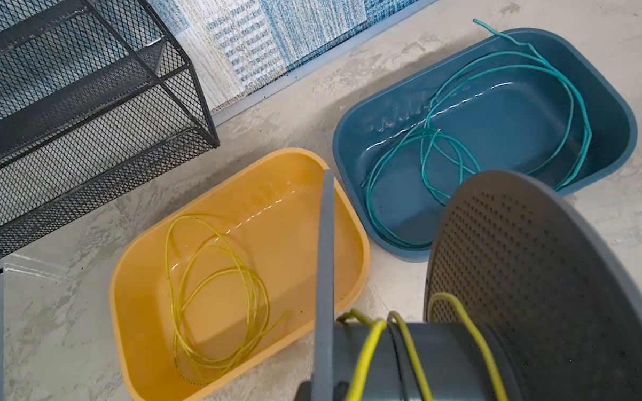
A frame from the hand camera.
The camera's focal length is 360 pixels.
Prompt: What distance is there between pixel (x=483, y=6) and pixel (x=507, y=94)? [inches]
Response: ~5.4 in.

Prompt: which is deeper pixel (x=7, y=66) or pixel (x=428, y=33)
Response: Pixel (x=428, y=33).

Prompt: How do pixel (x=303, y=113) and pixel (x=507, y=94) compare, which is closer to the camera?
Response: Pixel (x=507, y=94).

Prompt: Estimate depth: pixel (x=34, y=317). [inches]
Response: ~17.6 in.

